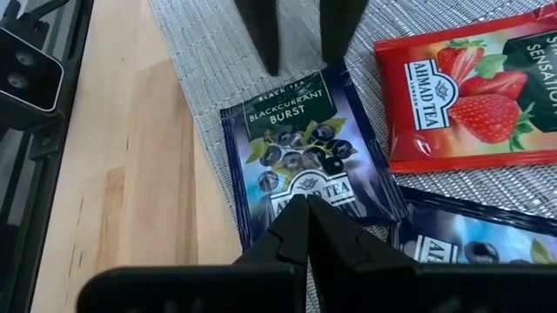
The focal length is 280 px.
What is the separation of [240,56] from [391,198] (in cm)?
10.1

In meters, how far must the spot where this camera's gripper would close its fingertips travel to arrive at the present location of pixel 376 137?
0.041

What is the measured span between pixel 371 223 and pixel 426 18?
9.5cm

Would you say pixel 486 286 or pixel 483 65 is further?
pixel 483 65

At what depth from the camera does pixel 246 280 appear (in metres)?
0.034

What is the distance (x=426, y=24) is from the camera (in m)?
0.126

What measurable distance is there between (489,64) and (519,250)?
0.070m

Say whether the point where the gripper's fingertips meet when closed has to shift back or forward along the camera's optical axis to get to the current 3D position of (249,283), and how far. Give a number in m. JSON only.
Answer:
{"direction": "back", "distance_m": 0.075}

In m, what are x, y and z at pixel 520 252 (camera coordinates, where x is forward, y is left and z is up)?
(0.089, -0.077, -0.030)

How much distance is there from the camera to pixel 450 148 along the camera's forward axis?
0.106m

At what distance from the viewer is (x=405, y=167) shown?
10.9 cm

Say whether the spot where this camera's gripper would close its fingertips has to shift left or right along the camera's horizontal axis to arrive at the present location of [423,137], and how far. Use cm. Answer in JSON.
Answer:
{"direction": "right", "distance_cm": 4.5}

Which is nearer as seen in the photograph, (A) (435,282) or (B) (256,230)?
(A) (435,282)

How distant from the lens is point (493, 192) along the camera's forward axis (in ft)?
0.326

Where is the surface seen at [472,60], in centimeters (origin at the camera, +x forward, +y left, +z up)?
(11.2, -7.7, 3.9)

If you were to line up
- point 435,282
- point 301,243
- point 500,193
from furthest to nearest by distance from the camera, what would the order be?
1. point 500,193
2. point 301,243
3. point 435,282

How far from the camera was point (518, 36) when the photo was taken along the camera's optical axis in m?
0.109

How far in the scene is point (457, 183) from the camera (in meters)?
0.104

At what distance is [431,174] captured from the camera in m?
0.108

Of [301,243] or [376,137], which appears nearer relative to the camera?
[301,243]

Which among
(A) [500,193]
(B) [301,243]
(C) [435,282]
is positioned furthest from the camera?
(A) [500,193]

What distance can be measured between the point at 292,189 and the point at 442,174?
0.058m

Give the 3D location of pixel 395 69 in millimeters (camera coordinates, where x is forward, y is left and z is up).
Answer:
(121, -50, 38)

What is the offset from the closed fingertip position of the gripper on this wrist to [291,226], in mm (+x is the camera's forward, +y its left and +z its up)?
(-33, 8, 0)

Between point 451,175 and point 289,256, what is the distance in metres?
0.079

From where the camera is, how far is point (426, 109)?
112mm
